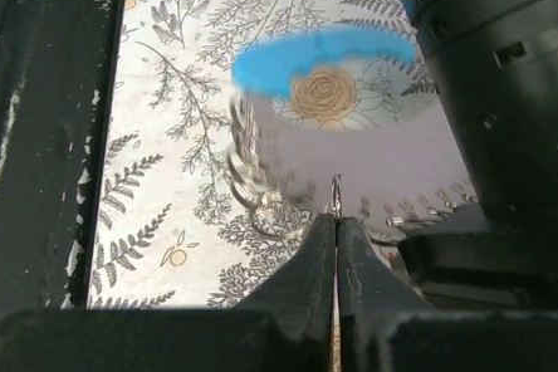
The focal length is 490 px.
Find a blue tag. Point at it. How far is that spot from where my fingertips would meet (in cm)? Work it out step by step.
Where the fingertips would meet: at (337, 229), depth: about 14.9 cm
Blue tag: at (267, 68), depth: about 27.9 cm
Forward = object depth - fingertip depth = 27.9 - 14.9 = 13.0 cm
Right of the fingertips: about -4.1 cm
Down from the fingertips: about -7.5 cm
Total distance = sqrt(forward^2 + right^2 + down^2) = sqrt(13.0^2 + (-4.1)^2 + (-7.5)^2) = 15.6 cm
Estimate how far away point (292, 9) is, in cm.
30.6
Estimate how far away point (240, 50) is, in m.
0.29
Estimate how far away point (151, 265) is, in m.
0.22
